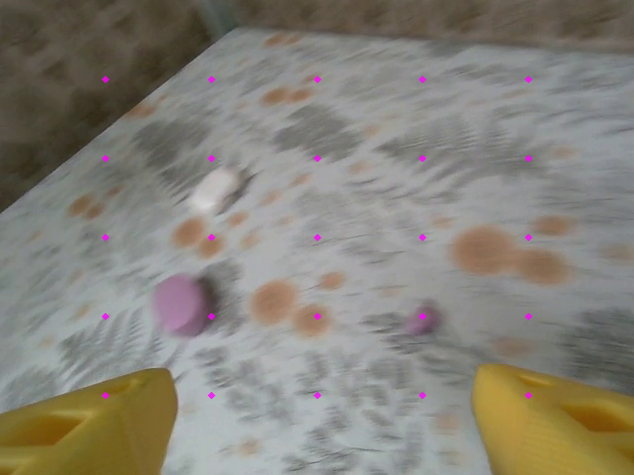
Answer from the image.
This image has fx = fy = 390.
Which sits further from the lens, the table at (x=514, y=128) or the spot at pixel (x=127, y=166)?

spot at pixel (x=127, y=166)

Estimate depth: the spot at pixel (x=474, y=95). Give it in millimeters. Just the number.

411

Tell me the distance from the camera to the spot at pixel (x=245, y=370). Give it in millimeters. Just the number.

296

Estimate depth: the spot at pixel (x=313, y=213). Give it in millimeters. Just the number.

377

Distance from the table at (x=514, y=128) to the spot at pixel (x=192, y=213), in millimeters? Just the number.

344

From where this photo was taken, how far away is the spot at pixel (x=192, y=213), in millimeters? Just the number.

435

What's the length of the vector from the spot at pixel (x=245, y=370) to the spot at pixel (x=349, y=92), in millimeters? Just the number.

356

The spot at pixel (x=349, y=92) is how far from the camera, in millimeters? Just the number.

487

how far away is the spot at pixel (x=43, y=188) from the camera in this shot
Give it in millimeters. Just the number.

587

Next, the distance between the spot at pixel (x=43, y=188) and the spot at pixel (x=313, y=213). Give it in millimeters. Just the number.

471

